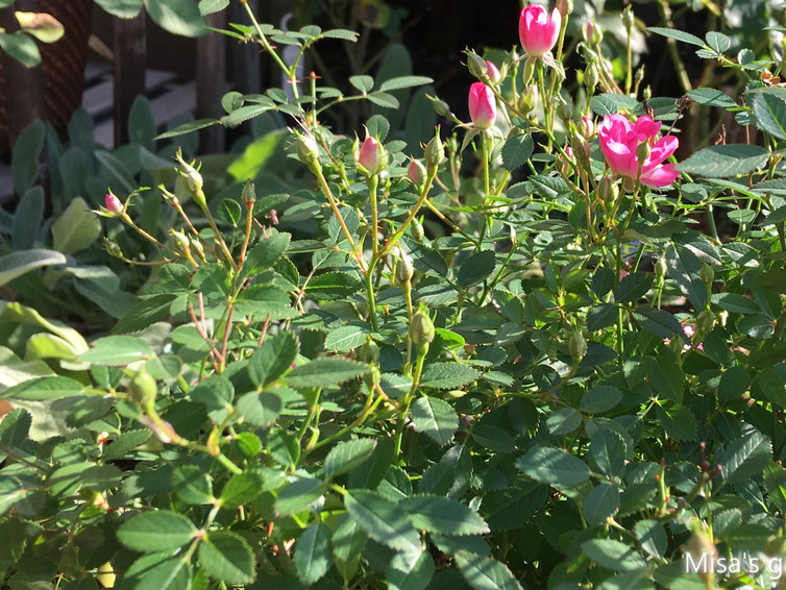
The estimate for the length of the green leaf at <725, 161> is 3.5 centimeters.
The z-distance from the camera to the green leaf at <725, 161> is 60.2 centimeters.
